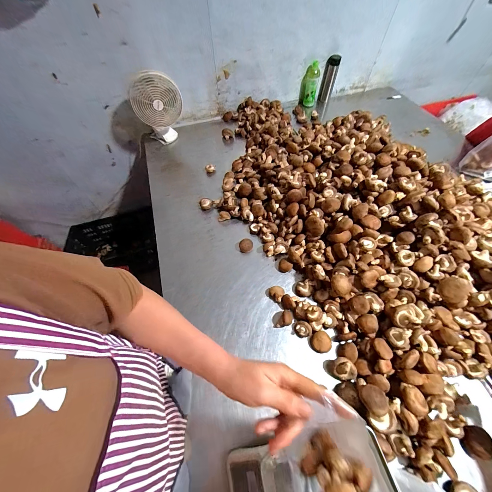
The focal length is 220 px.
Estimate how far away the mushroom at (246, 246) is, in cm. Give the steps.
Edges: (245, 238), (245, 253)
Physical span: about 5.5 cm
Apparent span = 253 - 238 = 15 px
Depth = focal length * physical span / apparent span = 220 * 5.5 / 15 = 80.7 cm
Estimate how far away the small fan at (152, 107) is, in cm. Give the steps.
Edges: (132, 78), (177, 138)
Physical span: about 34.7 cm
Apparent span = sqrt((177 - 132)^2 + (138 - 78)^2) = 75 px
Depth = focal length * physical span / apparent span = 220 * 34.7 / 75 = 101.8 cm
